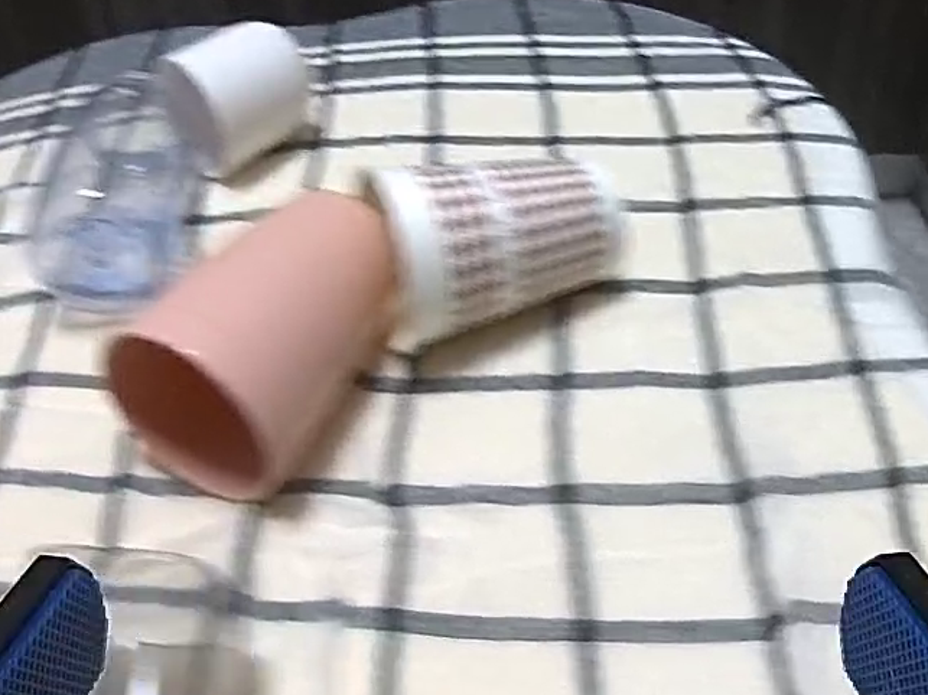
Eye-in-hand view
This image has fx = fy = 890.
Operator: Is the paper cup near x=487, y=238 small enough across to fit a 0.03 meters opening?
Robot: Nope.
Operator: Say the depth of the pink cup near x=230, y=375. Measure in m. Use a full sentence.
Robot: Looking through the camera, the pink cup near x=230, y=375 is about 0.259 meters away.
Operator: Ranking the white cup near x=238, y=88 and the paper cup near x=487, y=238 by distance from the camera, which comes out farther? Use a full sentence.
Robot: Ranking the white cup near x=238, y=88 and the paper cup near x=487, y=238 by depth, the farther comes out as the white cup.
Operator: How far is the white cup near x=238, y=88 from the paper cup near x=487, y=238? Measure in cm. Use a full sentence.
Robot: The direct distance between the white cup near x=238, y=88 and the paper cup near x=487, y=238 works out to 17.0 centimeters.
